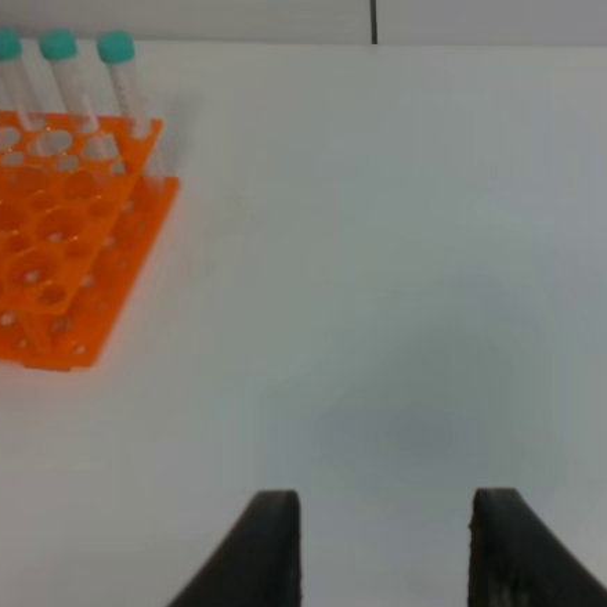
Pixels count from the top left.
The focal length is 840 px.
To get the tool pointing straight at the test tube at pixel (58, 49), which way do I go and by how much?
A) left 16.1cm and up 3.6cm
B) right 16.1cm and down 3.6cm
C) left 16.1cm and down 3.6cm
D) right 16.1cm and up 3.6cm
A
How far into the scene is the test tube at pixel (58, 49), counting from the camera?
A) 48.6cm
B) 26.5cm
A
